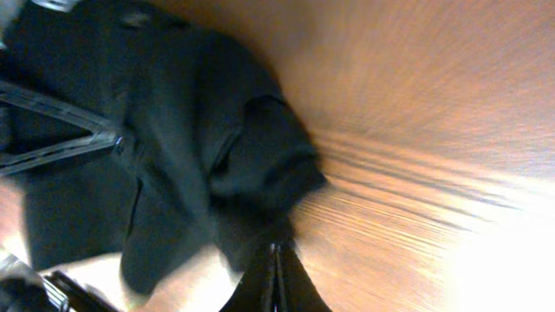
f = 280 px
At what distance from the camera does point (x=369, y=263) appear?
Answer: ~18.9 cm.
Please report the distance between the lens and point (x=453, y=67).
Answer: ~13.6 cm.
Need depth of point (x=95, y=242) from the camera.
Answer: ~32.9 cm.
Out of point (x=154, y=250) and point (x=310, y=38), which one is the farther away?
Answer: Point (x=154, y=250).
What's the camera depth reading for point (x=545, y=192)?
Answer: ~13.2 cm.
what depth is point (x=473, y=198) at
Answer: ~14.7 cm.
